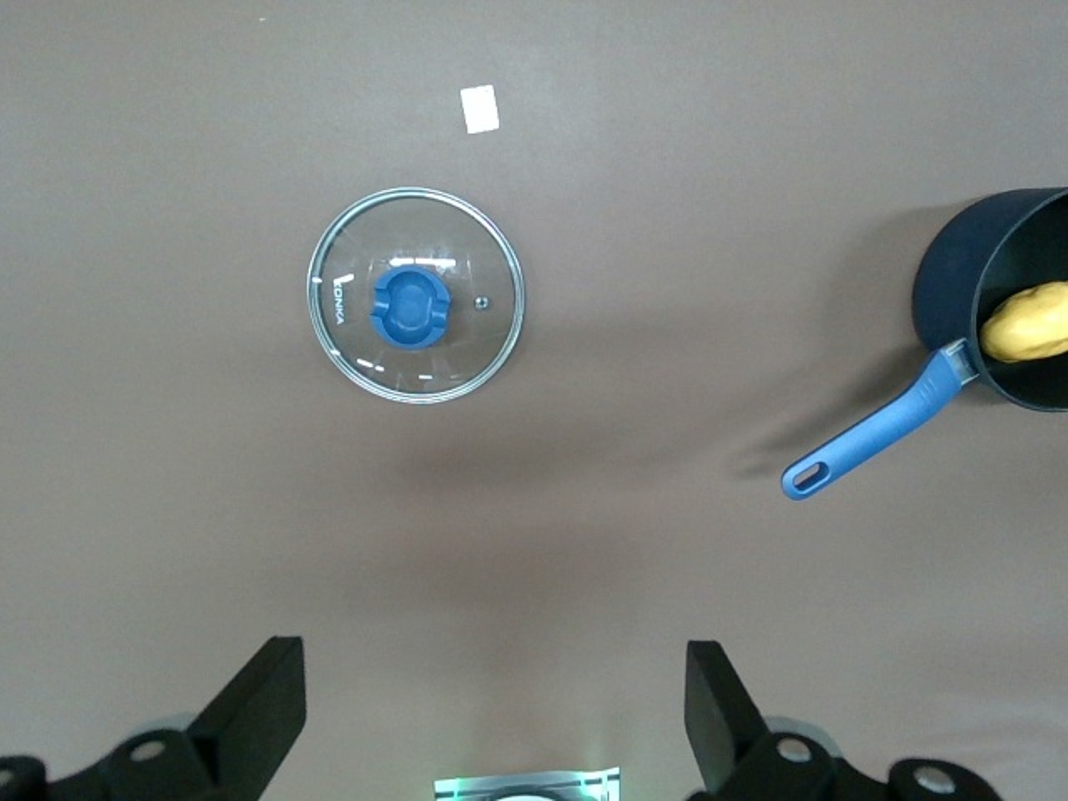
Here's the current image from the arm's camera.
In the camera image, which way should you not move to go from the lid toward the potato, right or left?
Left.
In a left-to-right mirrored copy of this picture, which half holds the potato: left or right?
Left.
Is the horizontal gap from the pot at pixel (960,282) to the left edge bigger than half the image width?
Yes.
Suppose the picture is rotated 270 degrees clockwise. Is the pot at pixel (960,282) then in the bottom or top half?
Top.
